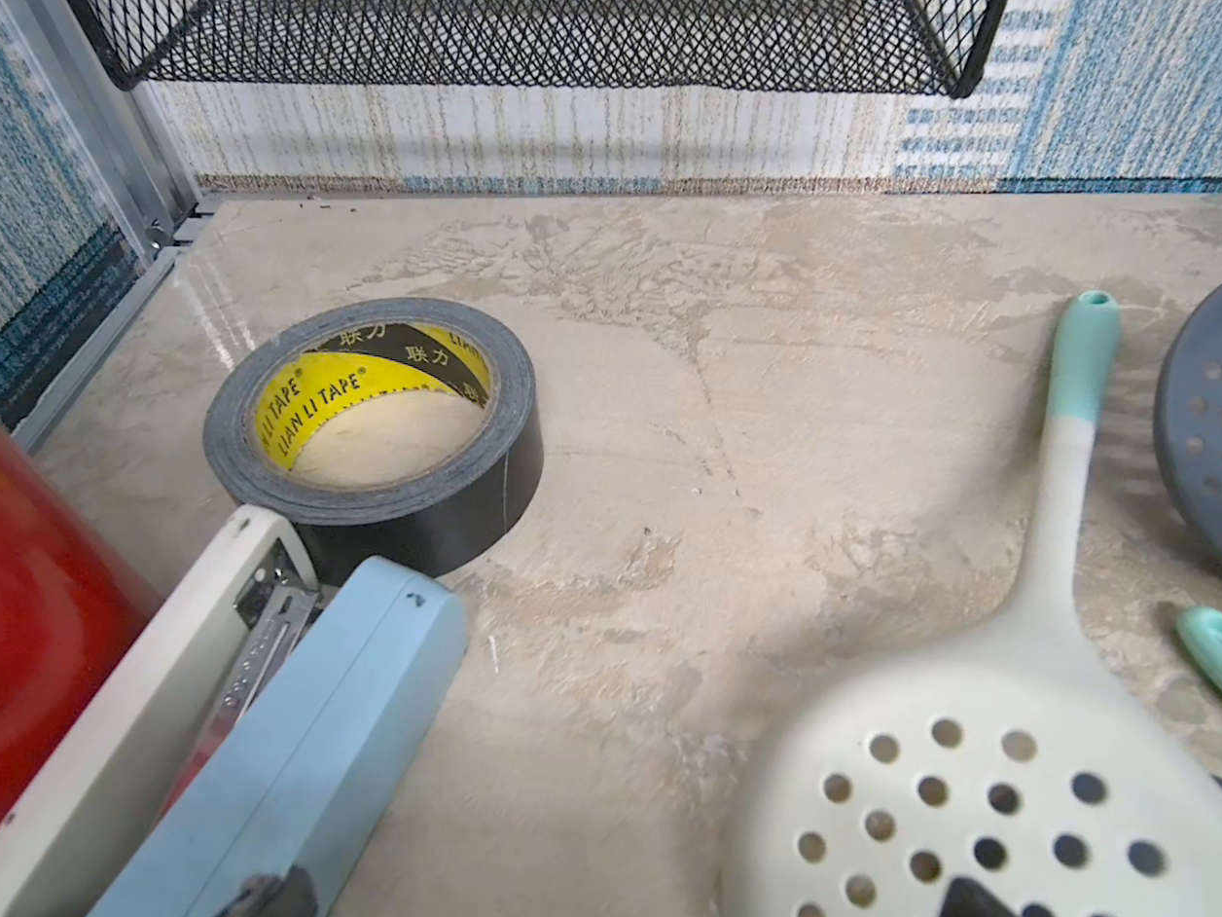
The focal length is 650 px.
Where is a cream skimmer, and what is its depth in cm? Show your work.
Position in the image: (978, 837)
Edge pixels: (724, 849), (1157, 722)
Apparent span = sqrt((1157 - 724)^2 + (849 - 722)^2) = 451 px
Physical span ≈ 8.9 cm
Depth = focal length * physical span / apparent span = 650 * 8.9 / 451 = 12.8 cm
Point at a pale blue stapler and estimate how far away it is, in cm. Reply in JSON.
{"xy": [280, 757], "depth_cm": 13.6}
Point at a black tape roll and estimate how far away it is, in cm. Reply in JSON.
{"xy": [373, 423], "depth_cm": 24.5}
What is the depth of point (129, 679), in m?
0.14
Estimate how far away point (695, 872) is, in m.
0.15
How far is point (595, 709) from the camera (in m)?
0.18
